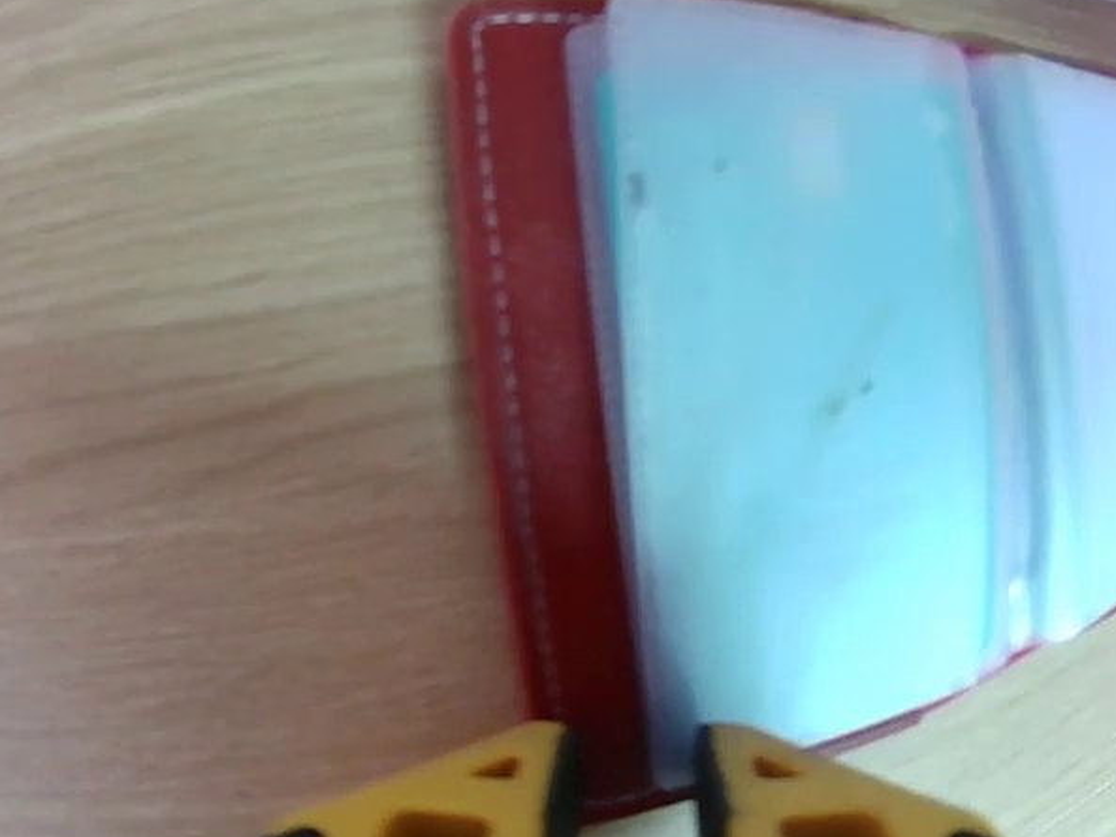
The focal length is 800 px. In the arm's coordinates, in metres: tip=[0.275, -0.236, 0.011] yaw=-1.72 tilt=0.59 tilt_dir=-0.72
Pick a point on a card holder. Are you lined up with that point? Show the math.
Card holder: pixel (512, 416)
Spot straight below the gripper: (639, 744)
Offset right in the picture ≈ -0.015 m
Offset up in the picture ≈ 0.042 m
Picture right, in the arm's axes = (cos(yaw), sin(yaw)) = (cos(-1.72), sin(-1.72)) = (-0.149, -0.989)
Picture up, in the arm's axes = (-sin(yaw), cos(yaw)) = (0.989, -0.149)
Move = offset right × picture right + offset up × picture up = -0.015 × (-0.149, -0.989) + 0.042 × (0.989, -0.149) = (0.044, 0.009) m
New position = tip + move = (0.275, -0.236) + (0.044, 0.009) = (0.319, -0.227) m
Length of the move = √(0.044² + 0.009²) = 0.045 m
Lined up (within 0.02 m)? 0.045 ≥ 0.02, so no
